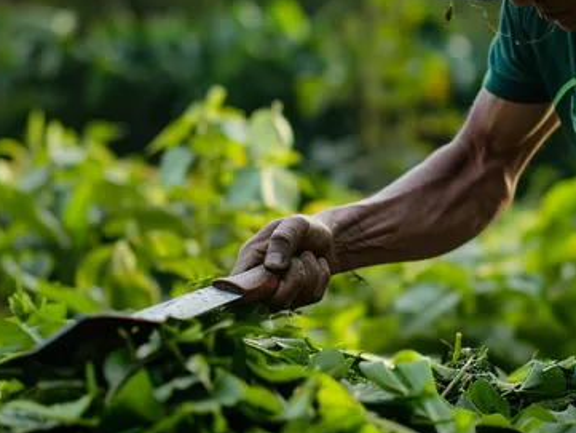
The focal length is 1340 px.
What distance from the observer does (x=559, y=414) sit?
1.88m

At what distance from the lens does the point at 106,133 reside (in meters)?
5.81

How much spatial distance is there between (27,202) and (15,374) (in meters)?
2.62

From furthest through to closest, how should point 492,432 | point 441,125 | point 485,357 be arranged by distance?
point 441,125 > point 485,357 > point 492,432

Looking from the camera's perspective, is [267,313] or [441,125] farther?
[441,125]

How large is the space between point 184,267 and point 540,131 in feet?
4.48

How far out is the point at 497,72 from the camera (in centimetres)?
281

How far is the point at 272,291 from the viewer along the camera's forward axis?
224 cm

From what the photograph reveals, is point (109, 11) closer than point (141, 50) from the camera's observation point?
No

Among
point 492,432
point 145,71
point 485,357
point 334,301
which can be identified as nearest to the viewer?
point 492,432

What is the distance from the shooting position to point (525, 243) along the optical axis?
4.92 m

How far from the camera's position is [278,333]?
6.98ft

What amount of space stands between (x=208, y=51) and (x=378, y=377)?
7.95 m

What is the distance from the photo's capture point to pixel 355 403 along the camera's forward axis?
1.67 metres

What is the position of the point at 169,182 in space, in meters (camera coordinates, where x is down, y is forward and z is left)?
(-0.11, 4.33, 0.37)

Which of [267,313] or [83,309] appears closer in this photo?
[267,313]

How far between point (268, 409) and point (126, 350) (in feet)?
0.72

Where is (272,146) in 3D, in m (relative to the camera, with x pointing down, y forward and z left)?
(-0.22, 4.25, 0.05)

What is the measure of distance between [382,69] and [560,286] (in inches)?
161

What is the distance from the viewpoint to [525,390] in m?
2.02

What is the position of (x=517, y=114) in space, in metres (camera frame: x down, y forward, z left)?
(-0.22, 2.82, -0.49)

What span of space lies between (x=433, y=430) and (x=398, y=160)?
617 cm

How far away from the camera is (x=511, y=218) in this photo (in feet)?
22.1
